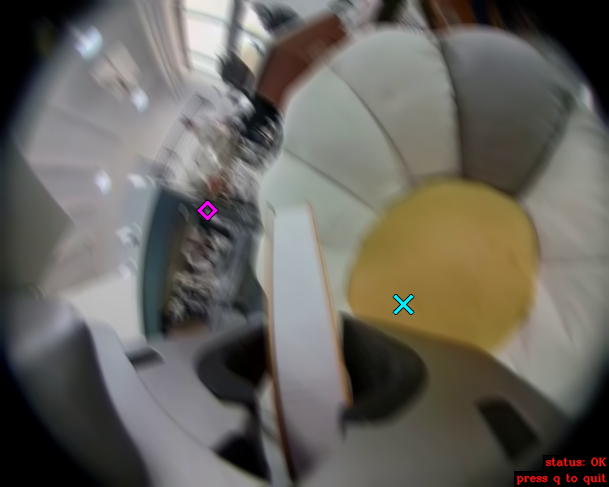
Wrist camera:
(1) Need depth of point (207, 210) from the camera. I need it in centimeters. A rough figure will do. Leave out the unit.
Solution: 39
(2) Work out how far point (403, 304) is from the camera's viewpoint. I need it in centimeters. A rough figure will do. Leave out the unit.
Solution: 18
